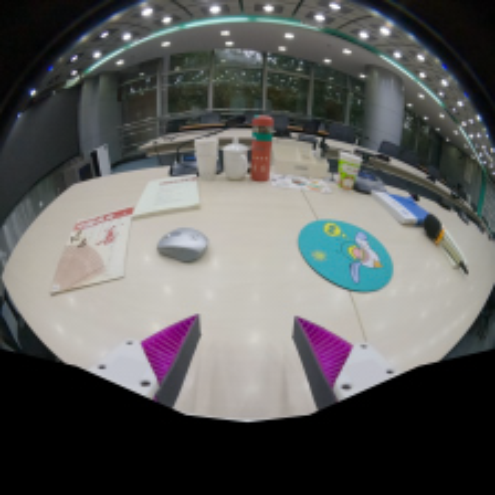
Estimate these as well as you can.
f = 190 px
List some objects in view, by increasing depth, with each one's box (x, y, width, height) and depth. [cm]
silver computer mouse: [157, 228, 51, 35]; 31.1 cm
round teal mouse pad: [298, 219, 95, 73]; 34.5 cm
red bottle: [252, 115, 22, 66]; 51.3 cm
beige booklet: [133, 175, 66, 44]; 51.8 cm
white lidded mug: [194, 137, 25, 44]; 54.3 cm
green and white cup: [338, 152, 24, 38]; 55.0 cm
white lidded mug: [223, 137, 27, 42]; 55.9 cm
beige tissue box: [272, 139, 57, 40]; 70.0 cm

